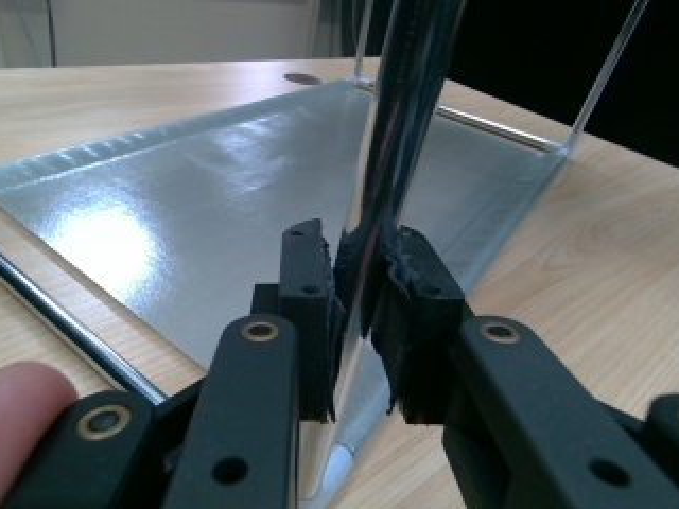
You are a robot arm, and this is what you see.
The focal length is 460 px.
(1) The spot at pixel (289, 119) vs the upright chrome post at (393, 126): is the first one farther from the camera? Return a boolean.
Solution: true
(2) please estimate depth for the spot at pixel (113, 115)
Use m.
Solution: 0.383 m
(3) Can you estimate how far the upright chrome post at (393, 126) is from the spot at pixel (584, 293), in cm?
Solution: 25.7 cm
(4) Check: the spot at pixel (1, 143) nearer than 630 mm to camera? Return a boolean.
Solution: true
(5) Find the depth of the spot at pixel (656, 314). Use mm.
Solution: 287 mm
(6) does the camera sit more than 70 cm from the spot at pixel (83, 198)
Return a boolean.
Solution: false
